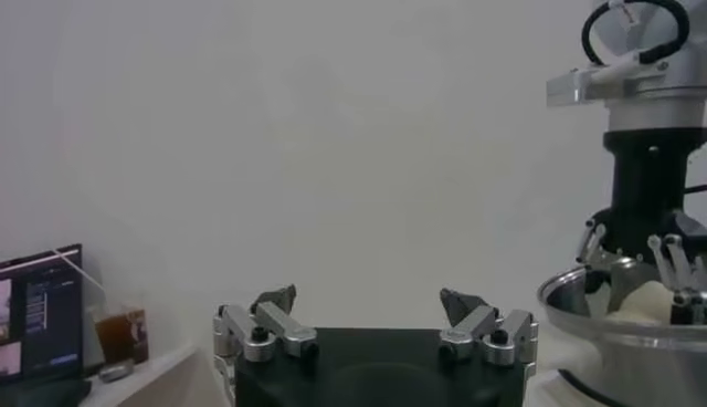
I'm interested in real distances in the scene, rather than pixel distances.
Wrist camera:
Prompt: Distance, the spot at x=312, y=321 to the spot at x=426, y=186? Use a full sentence.
Response: The vector from the spot at x=312, y=321 to the spot at x=426, y=186 has a length of 33.2 centimeters.

Prompt: Give me the range from the camera to the spot at x=278, y=148. Tell me briefly.
Response: The depth of the spot at x=278, y=148 is 68.7 centimeters.

Prompt: how far away is the spot at x=186, y=195 from the camera in this shot
Use a full sentence.
Response: Measured from the camera, the spot at x=186, y=195 is 70.3 centimeters away.

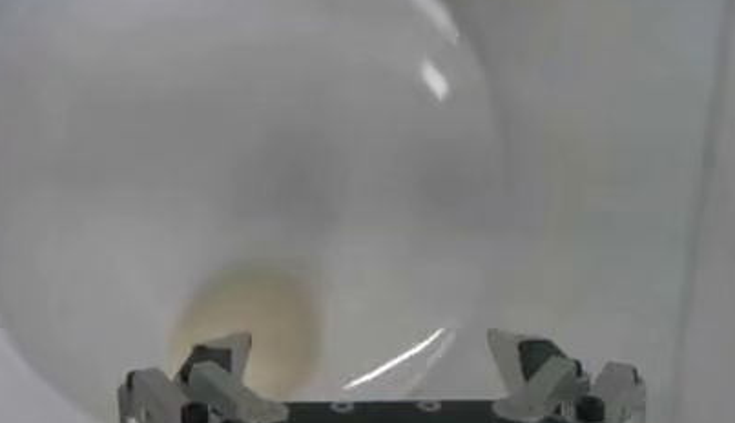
Prompt: Distance, the spot at x=715, y=296 to the spot at x=442, y=192? Use a full sentence.
Response: The vector from the spot at x=715, y=296 to the spot at x=442, y=192 has a length of 24.7 centimeters.

Prompt: Give me the range from the camera to the spot at x=300, y=225. Tell me briefly.
Response: The depth of the spot at x=300, y=225 is 37.0 centimeters.

Prompt: how far away is the spot at x=613, y=66 from the camera in this shot
Use a full sentence.
Response: Measured from the camera, the spot at x=613, y=66 is 44.7 centimeters away.

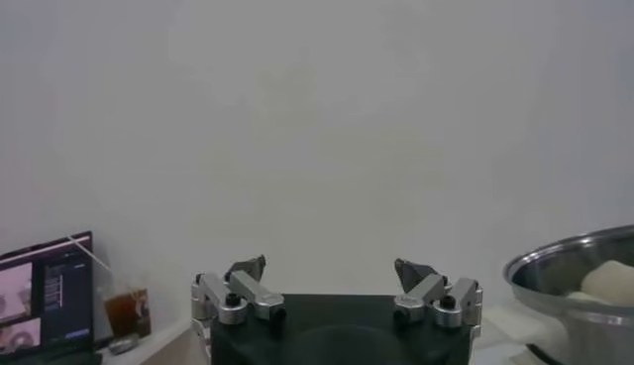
Prompt: Distance, the spot at x=590, y=28 to the spot at x=195, y=179? Use a full sentence.
Response: The vector from the spot at x=590, y=28 to the spot at x=195, y=179 has a length of 86.8 centimeters.

Prompt: Give me the range from the camera to the spot at x=195, y=179. Tell me briefly.
Response: The depth of the spot at x=195, y=179 is 70.9 centimeters.

Prompt: how far away is the spot at x=355, y=83 from the camera in this shot
Use a full sentence.
Response: Measured from the camera, the spot at x=355, y=83 is 67.3 centimeters away.

